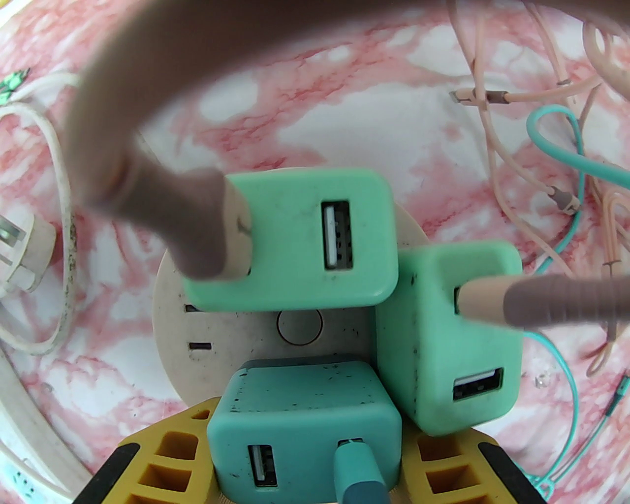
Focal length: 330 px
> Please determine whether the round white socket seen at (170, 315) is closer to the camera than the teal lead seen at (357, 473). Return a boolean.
False
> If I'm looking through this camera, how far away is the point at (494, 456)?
5 cm.
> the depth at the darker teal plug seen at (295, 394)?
7 cm.
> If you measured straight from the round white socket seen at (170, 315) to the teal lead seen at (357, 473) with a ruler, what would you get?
7 cm.
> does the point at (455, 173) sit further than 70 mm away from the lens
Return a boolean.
True
